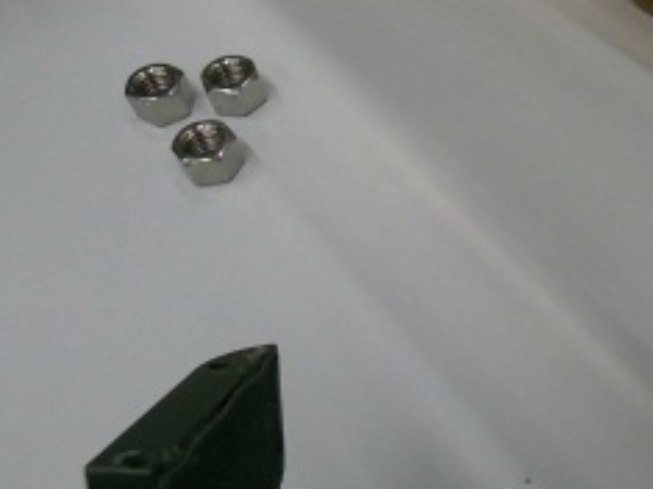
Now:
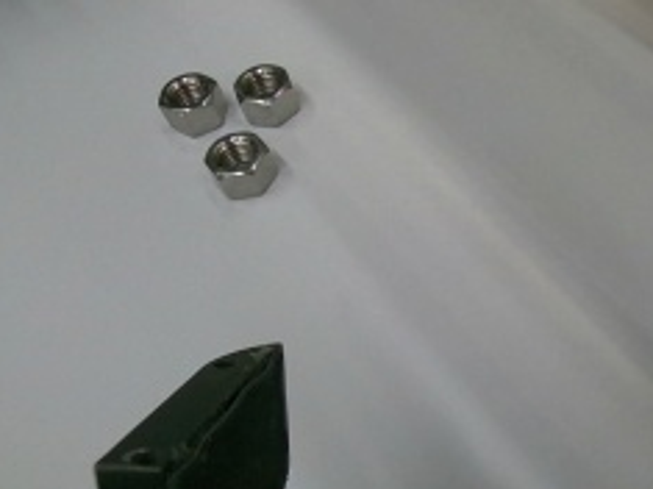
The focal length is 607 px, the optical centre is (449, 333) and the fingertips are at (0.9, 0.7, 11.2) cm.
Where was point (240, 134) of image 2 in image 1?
[207, 122]
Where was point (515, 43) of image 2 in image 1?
[478, 38]
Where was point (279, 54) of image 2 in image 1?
[246, 46]
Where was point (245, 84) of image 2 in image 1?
[212, 74]
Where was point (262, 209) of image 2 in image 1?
[231, 197]
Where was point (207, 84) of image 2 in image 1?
[173, 74]
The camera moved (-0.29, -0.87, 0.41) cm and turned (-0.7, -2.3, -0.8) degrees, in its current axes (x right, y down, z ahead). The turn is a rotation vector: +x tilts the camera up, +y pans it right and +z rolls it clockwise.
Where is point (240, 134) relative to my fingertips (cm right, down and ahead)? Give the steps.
In image 1: (207, 122)
Lens distortion: small
Without the rotation = (207, 122) rotated by (0.7, 2.3, 0.8) degrees = (237, 114)
Shift in y = 114 - 134 = -20 px
Pixels from centre = 114 - 333 = -219 px
Depth = (focal length * move down - pixels from centre * move ahead) / shift = (607 * (-0.87) - (-219) * 0.41) / (-20) = (-528.09 - (-89.79)) / (-20) = -438.3 / (-20) = 21.9 cm
Right of the camera = (x - centre x) * depth / focal length = (240 - 449) * 21.9 / 607 = -7.5 cm
Down from the camera = (y - centre y) * depth / focal length = (134 - 333) * 21.9 / 607 = -7.2 cm
Offset = (right, down, depth) - fingertips = (-7.5, -7.2, 21.9) - (0.9, 0.7, 11.2) = (-8.4, -7.9, 10.7) cm
Would closing now pinch that exact spot? no
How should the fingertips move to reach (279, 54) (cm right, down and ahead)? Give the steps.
In image 1: (246, 46)
Lens distortion: small
Without the rotation = (246, 46) rotated by (0.7, 2.3, 0.8) degrees = (276, 38)
Shift in y = 38 - 54 = -16 px
Pixels from centre = 38 - 333 = -295 px
Depth = (focal length * move down - pixels from centre * move ahead) / shift = (607 * (-0.87) - (-295) * 0.41) / (-16) = (-528.09 - (-120.95)) / (-16) = -407.14 / (-16) = 25.4 cm
Right of the camera ≈ -7.2 cm
Down from the camera ≈ -11.8 cm
Offset = (right, down, depth) - fingertips = (-7.2, -11.8, 25.4) - (0.9, 0.7, 11.2) = (-8.1, -12.5, 14.2) cm
Would closing now pinch that exact spot? no
